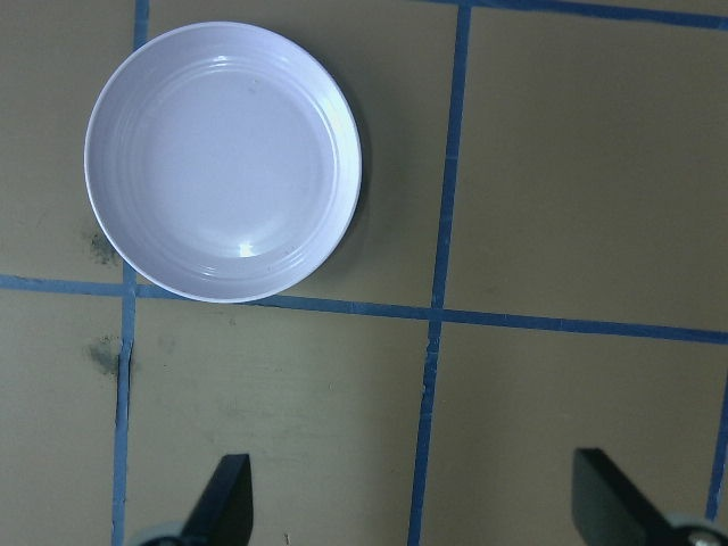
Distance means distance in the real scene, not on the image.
The distance separating pixel [91, 218] and pixel [181, 218] is roughly 3 inches.
Looking through the camera, pixel [689, 372] is about 16 inches away.
The distance from the camera to pixel [405, 64] comes out to 15 inches.
